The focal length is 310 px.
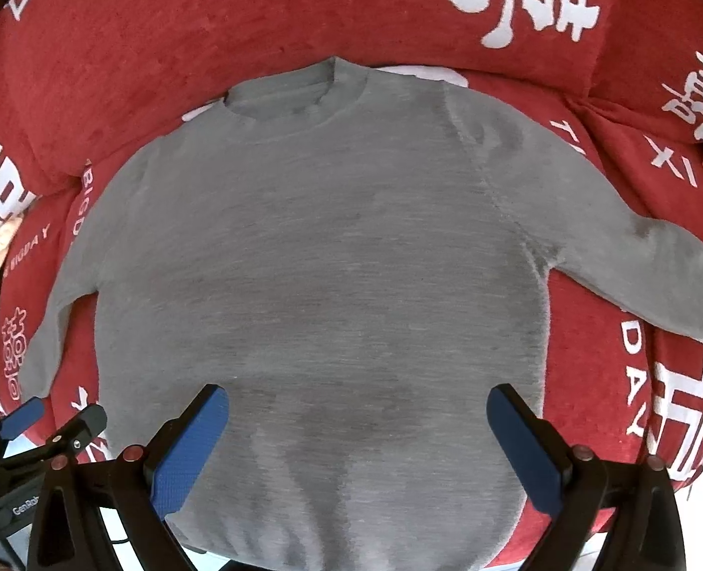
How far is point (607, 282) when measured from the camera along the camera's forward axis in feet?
0.611

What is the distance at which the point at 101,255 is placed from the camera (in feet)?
0.830

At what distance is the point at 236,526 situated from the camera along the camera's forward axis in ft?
0.577

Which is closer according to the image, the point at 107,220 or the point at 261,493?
the point at 261,493

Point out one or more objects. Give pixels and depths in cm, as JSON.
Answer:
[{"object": "sweater", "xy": [314, 269], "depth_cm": 21.4}]

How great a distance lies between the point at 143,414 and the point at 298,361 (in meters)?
0.165

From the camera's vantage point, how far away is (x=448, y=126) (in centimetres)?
22.6

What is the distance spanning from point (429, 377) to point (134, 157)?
39.7 cm

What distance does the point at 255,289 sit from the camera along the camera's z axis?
0.711 ft

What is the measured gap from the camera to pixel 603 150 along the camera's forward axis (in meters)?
0.236

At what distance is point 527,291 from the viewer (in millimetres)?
186

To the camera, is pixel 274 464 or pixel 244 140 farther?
pixel 244 140

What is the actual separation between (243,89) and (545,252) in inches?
12.24

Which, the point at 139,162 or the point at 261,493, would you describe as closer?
the point at 261,493

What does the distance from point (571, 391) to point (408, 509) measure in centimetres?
14.8

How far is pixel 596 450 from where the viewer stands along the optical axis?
0.163 meters

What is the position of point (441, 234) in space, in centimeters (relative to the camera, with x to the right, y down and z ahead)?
(6.3, -3.6, 20.9)

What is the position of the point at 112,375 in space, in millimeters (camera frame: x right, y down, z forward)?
(-235, 84, 225)
